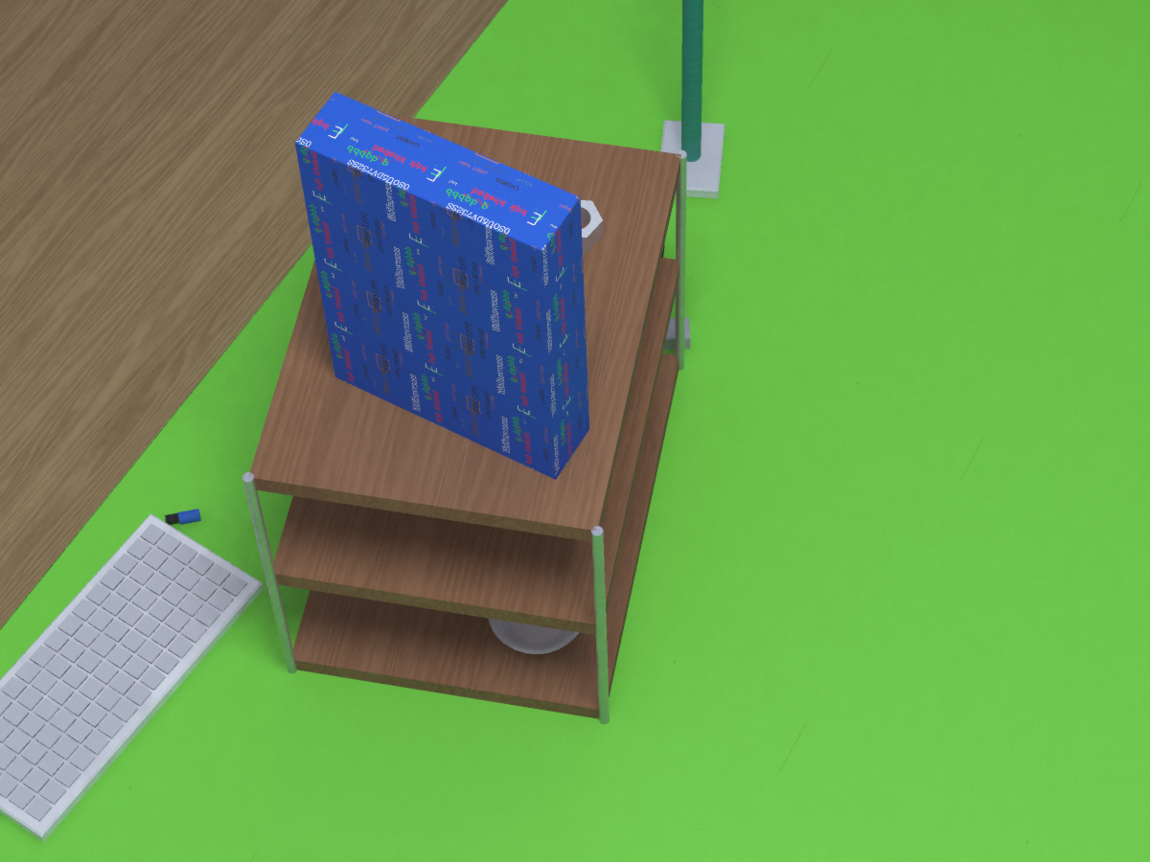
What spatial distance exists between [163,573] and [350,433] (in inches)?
14.27

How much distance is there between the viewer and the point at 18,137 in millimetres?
3708

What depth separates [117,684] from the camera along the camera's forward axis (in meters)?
2.461

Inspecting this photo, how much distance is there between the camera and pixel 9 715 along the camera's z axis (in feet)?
8.026

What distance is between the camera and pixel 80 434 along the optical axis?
3447mm

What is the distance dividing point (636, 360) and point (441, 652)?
1.165ft

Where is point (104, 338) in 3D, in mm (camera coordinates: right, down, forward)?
(-588, -116, 3526)

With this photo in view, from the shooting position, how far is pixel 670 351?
8.728 ft

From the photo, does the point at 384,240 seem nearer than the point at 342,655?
Yes

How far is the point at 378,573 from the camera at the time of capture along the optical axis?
2.341 metres

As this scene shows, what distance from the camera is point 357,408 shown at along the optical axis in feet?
7.390

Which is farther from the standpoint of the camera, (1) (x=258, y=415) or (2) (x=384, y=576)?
(1) (x=258, y=415)

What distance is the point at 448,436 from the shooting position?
2.236m

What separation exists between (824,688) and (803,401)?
30.2 centimetres

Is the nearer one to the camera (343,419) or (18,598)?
(343,419)

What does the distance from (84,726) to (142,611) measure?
12.2 cm

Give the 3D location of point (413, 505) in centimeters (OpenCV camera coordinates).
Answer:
(-12.6, 5.8, 220.6)

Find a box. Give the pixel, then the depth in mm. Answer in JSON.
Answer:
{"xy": [448, 283], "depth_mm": 2060}
